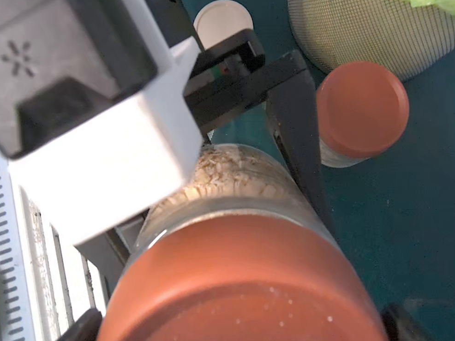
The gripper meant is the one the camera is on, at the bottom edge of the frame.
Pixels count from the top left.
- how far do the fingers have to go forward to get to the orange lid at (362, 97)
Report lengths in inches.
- Around 8.3 in.
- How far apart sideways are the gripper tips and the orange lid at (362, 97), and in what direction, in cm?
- Right 11.6 cm.
